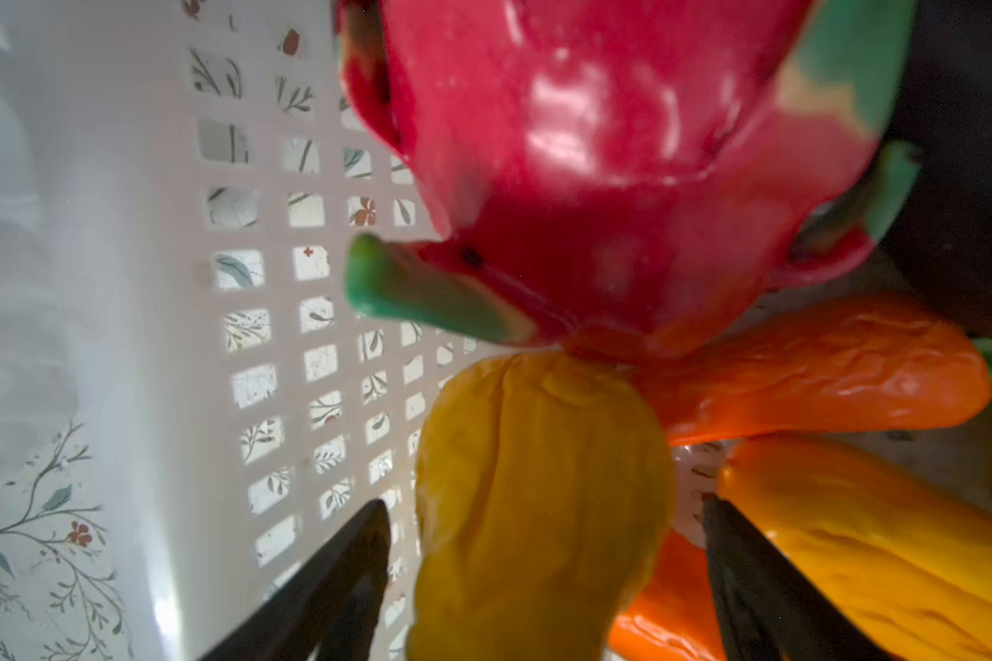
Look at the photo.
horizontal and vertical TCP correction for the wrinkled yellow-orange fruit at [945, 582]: 9.5 cm to the right; 1.3 cm down
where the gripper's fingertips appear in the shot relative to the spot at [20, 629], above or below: above
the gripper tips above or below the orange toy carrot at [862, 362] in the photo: below
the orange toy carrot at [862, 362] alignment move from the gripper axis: 8.3 cm to the right; 2.6 cm up
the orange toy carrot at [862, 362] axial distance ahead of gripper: 2.3 cm
